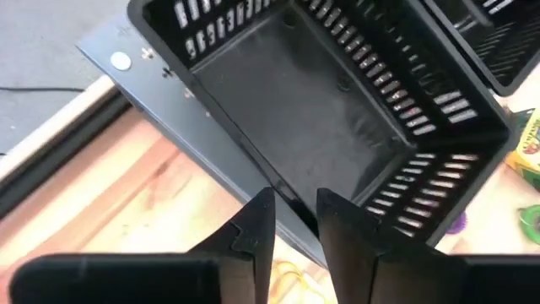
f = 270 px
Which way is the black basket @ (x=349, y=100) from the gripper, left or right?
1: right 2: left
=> 1
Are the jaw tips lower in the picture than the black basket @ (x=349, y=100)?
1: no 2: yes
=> 2
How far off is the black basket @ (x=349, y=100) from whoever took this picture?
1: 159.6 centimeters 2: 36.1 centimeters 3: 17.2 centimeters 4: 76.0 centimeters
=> 3
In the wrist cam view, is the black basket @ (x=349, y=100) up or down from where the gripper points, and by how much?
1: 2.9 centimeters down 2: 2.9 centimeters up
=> 2
